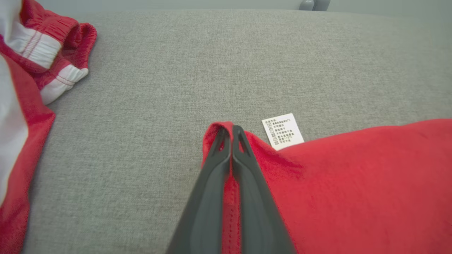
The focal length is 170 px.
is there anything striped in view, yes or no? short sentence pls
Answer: Yes, there's red and white striped cloth at the left.
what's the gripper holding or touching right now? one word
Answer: Fabric
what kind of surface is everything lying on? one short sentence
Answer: It's all on a flat grey surface with a woven-looking texture.
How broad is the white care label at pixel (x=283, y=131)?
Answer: About 1.0 inches.
